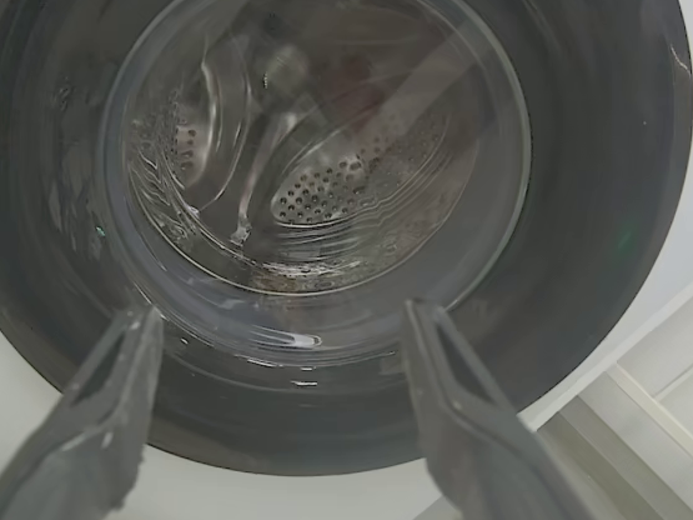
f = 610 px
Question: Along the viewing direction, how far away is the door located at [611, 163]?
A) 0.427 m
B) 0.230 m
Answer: A

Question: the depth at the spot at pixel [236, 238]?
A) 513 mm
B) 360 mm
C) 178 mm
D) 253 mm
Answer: A

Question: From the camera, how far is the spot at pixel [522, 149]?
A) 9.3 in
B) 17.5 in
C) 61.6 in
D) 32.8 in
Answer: B

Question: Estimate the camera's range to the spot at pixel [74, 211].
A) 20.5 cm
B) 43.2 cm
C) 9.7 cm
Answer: B

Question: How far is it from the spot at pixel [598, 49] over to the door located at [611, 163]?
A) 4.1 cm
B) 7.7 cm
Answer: B

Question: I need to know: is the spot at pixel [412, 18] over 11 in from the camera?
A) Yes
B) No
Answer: A

